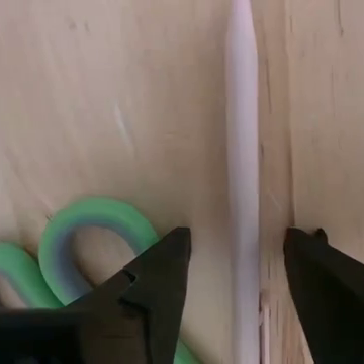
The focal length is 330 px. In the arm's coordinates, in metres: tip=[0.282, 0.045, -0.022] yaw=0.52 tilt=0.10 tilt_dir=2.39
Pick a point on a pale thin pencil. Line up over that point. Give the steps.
Pale thin pencil: pixel (240, 152)
Where the gripper would land: (240, 240)
Gap right in the picture ≈ -0.002 m
Gap up in the picture ≈ 0.031 m
Picture right, in the arm's axes = (cos(yaw), sin(yaw)) = (cos(0.52), sin(0.52)) = (0.868, 0.497)
Picture up, in the arm's axes = (-sin(yaw), cos(yaw)) = (-0.497, 0.868)
Move = gap right × picture right + gap up × picture up = -0.002 × (0.868, 0.497) + 0.031 × (-0.497, 0.868) = (-0.017, 0.026) m
New position = tip + move = (0.282, 0.045) + (-0.017, 0.026) = (0.265, 0.071) m
Distance to move = √((-0.017)² + 0.026²) = 0.031 m
Lined up before the move (within 0.02 m)? 0.031 ≥ 0.02, so no
